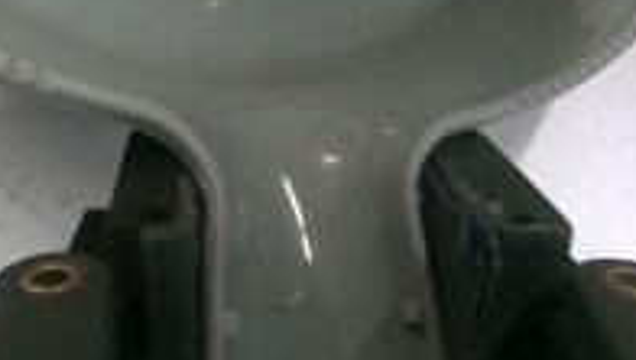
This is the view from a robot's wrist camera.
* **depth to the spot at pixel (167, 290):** 0.077 m
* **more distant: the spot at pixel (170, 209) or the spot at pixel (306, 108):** the spot at pixel (306, 108)
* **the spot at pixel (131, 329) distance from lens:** 0.078 m
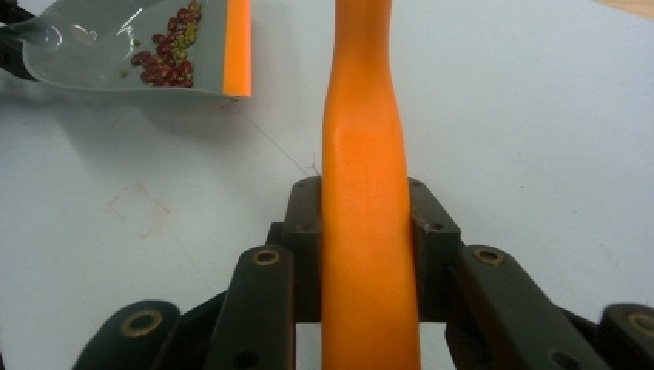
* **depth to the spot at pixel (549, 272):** 0.181 m
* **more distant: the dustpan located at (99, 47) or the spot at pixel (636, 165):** the dustpan located at (99, 47)
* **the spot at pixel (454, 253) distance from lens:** 0.075 m
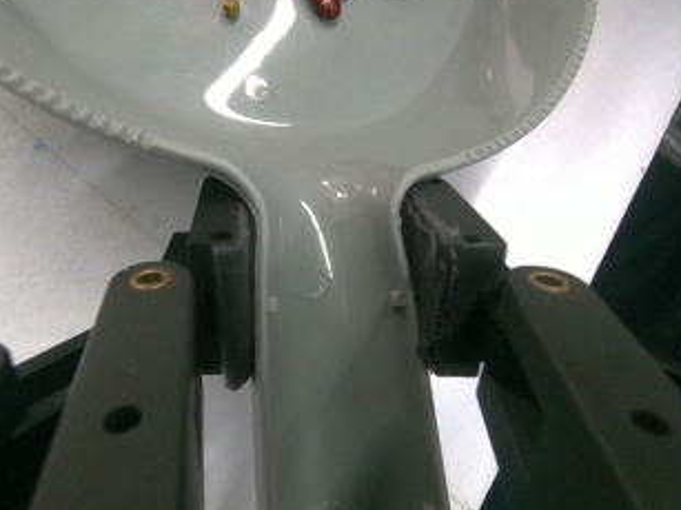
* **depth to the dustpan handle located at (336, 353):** 0.082 m
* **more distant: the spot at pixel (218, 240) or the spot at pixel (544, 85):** the spot at pixel (544, 85)
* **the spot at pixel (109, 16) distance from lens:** 0.103 m
